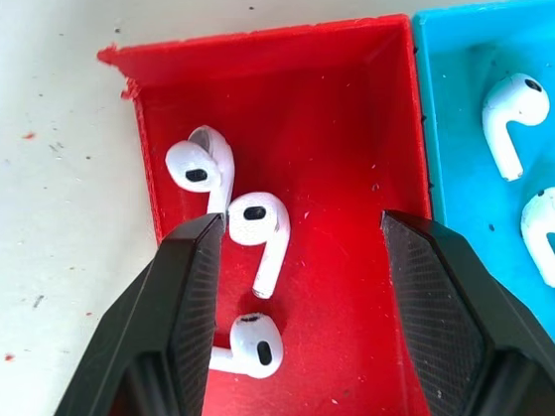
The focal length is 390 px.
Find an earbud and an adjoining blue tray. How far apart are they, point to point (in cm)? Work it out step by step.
Earbud: at (517, 98), depth ~ 11.7 cm
Adjoining blue tray: at (548, 39), depth ~ 13.0 cm
Gap across the image ~ 3.0 cm
Depth gap = 13.0 - 11.7 = 1.3 cm
Straight-line distance = sqrt(gap across the image**2 + depth gap**2) = sqrt(3.0**2 + 1.3**2) = 3.3 cm
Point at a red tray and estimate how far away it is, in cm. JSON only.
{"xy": [314, 103], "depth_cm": 12.4}
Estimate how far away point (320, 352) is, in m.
0.134
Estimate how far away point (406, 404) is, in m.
0.136
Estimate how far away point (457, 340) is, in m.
0.065
